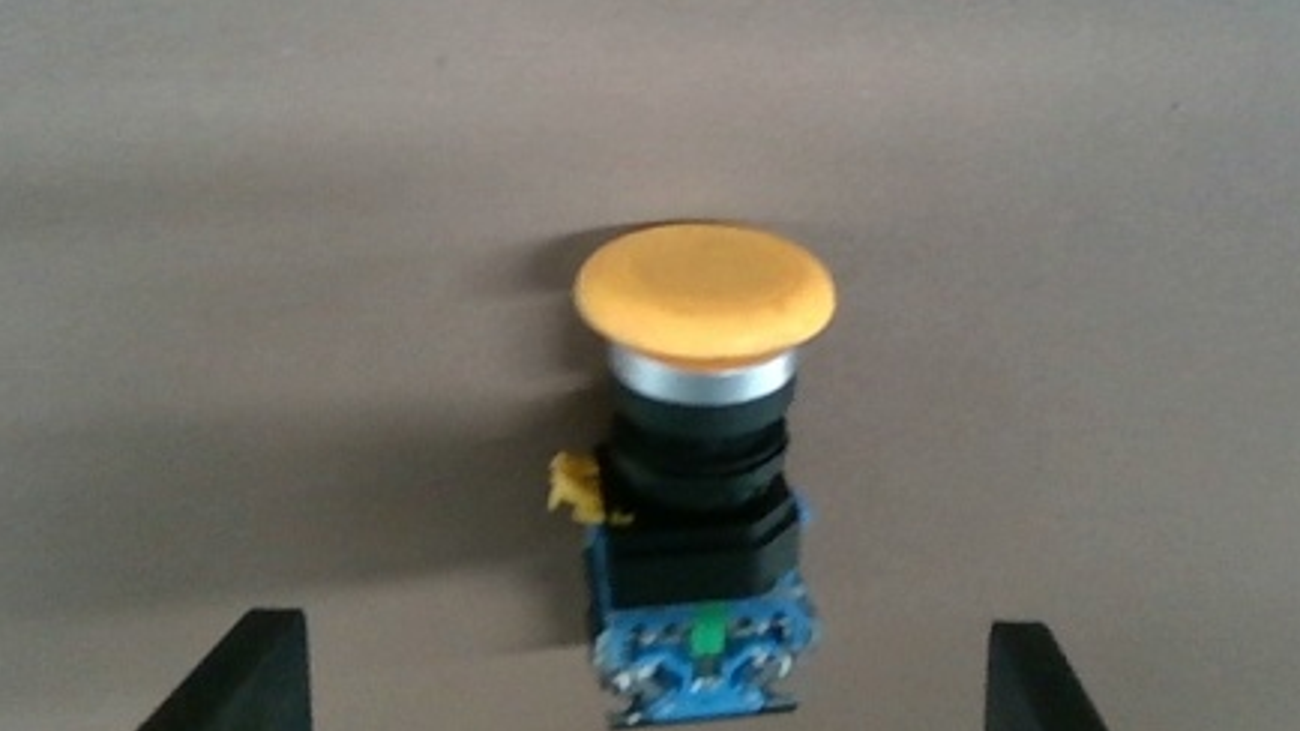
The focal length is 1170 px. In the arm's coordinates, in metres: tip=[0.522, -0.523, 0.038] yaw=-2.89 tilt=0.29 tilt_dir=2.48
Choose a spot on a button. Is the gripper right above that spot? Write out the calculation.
Button: at (699, 462)
Spot straight below the gripper: (635, 611)
Offset right in the image: about 0.012 m
Offset up in the image: about 0.025 m
Image right, in the arm's axes = (cos(yaw), sin(yaw)) = (cos(-2.89), sin(-2.89)) = (-0.969, -0.249)
Image up, in the arm's axes = (-sin(yaw), cos(yaw)) = (0.249, -0.969)
Move = offset right * image right + offset up * image up = 0.012 * (-0.969, -0.249) + 0.025 * (0.249, -0.969) = (-0.005, -0.027) m
Target = tip + move = (0.522, -0.523) + (-0.005, -0.027) = (0.517, -0.550) m
Length of the move = sqrt((-0.005)^2 + (-0.027)^2) = 0.027 m
Lined up (within 0.02 m)? 0.027 >= 0.02, so no
